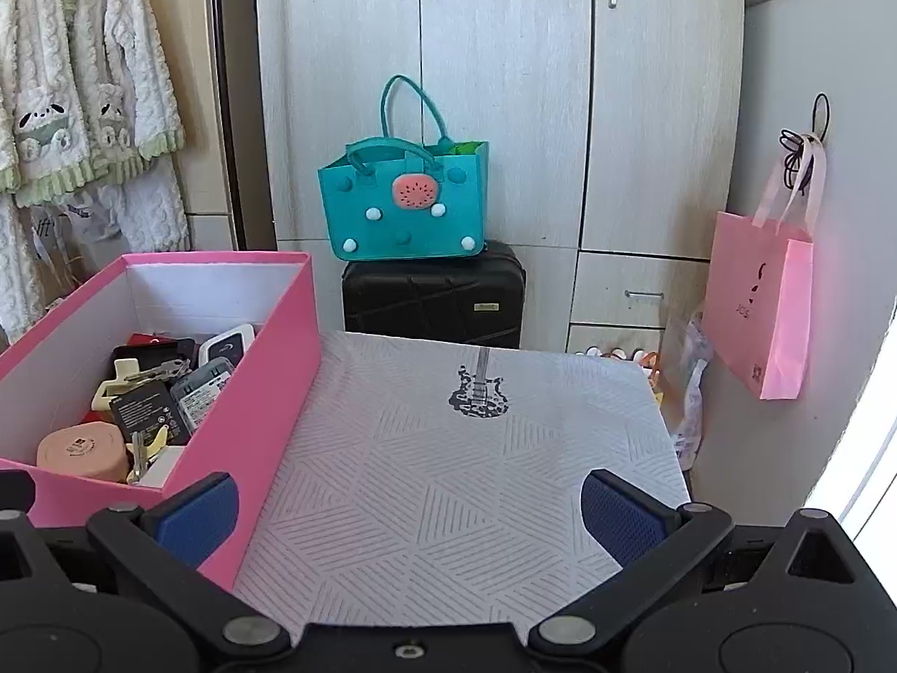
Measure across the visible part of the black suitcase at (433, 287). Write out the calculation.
Actual span ≈ 35.1 cm
Edge pixels: (343, 280), (525, 296)
Span in the image = √((525 - 343)² + (296 - 280)²) = 183 px
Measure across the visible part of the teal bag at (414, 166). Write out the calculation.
Actual span ≈ 30.8 cm
Edge pixels: (320, 169), (487, 165)
Span in the image = √((487 - 320)² + (169 - 165)²) = 167 px
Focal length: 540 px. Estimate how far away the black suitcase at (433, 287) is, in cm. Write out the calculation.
Distance from the camera = focal length × actual span / span in the image = 540 × 35.1 / 183 = 103.6 cm
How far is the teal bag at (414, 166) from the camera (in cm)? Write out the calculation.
Distance from the camera = focal length × actual span / span in the image = 540 × 30.8 / 167 = 99.6 cm
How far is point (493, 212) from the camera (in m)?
1.135
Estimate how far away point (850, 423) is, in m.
0.544
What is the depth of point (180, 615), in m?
0.057
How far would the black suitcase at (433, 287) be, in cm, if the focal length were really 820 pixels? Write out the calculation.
Distance from the camera = focal length × actual span / span in the image = 820 × 35.1 / 183 = 157.3 cm
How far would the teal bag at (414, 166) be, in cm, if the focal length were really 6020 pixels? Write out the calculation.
Distance from the camera = focal length × actual span / span in the image = 6020 × 30.8 / 167 = 1110.3 cm
